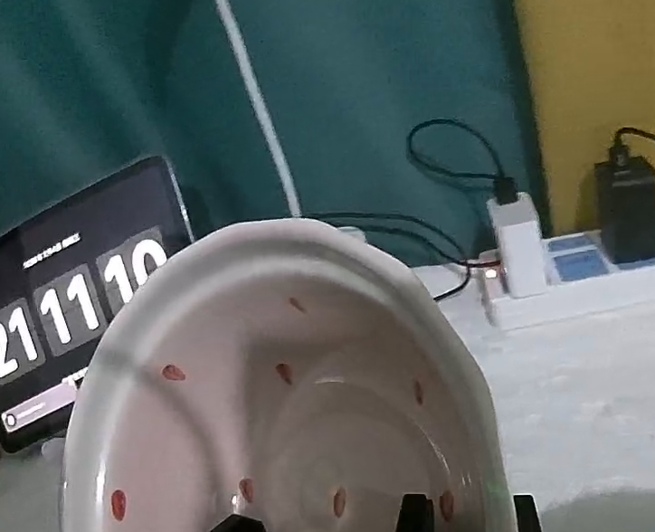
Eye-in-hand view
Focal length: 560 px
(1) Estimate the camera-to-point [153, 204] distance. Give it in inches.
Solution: 16.9 inches
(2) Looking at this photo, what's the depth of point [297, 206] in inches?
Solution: 15.7 inches
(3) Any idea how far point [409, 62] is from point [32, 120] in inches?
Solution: 12.3 inches
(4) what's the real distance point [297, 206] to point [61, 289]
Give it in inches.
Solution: 8.2 inches
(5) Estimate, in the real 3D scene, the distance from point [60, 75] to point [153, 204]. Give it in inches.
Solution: 5.8 inches
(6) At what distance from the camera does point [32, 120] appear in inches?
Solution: 16.6 inches
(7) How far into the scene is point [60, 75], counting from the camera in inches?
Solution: 16.4 inches
